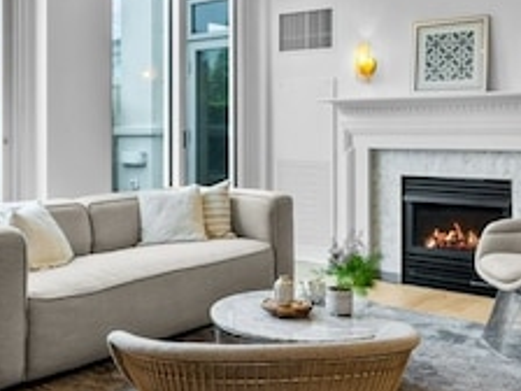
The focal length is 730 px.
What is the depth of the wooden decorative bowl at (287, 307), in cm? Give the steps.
Edge pixels: (261, 306), (312, 311)
Actual size ≈ 20.8 cm
Apparent size = √((312 - 261)² + (311 - 306)²) = 51 px
Distance from the camera = focal length · actual size / apparent size = 730 · 20.8 / 51 = 297.7 cm
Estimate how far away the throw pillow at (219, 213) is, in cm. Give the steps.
Edge pixels: (215, 184), (220, 239)
Actual size ≈ 33.8 cm
Apparent size = √((220 - 215)² + (239 - 184)²) = 55 px
Distance from the camera = focal length · actual size / apparent size = 730 · 33.8 / 55 = 448.6 cm
